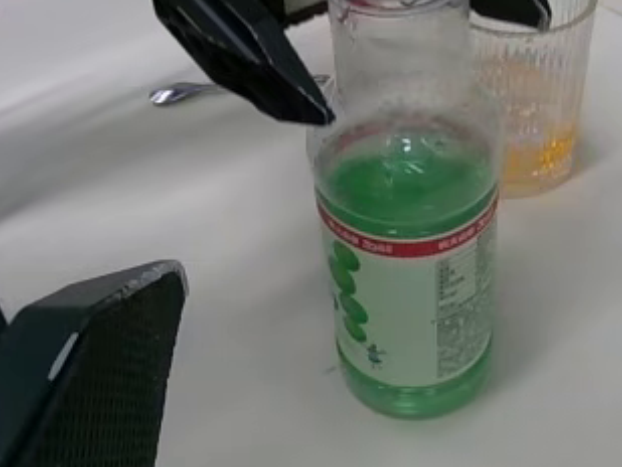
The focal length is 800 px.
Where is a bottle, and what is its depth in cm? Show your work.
Location: (407, 160)
Endpoints: (308, 140), (500, 140)
Apparent span = 500 - 308 = 192 px
Physical span ~ 5.8 cm
Distance from the camera = focal length * physical span / apparent span = 800 * 5.8 / 192 = 24.2 cm
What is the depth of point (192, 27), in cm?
24.0
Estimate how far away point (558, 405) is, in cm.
30.7
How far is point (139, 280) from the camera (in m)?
0.091
